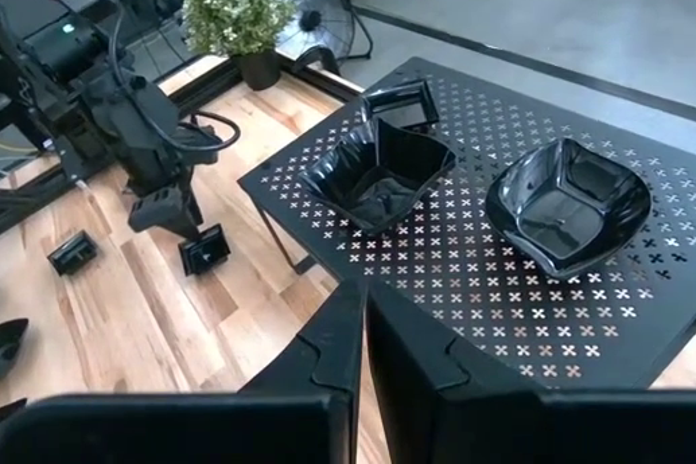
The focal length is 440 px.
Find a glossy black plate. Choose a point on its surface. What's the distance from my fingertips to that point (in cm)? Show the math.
Where the fingertips would meet: pixel (369, 296), depth ≈ 10.9 cm
Glossy black plate: pixel (567, 201), depth ≈ 27.6 cm
Ahead = object depth - fingertip depth = 27.6 - 10.9 = 16.7 cm
Right of the fingertips ≈ 14.2 cm
Down from the fingertips ≈ -3.2 cm
Total distance = √(ahead² + right² + down²) = √(16.7² + 14.2² + (-3.2)²) = 22.2 cm
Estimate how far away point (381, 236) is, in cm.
31.6
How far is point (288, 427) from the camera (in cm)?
3.5
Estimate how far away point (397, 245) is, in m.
0.31
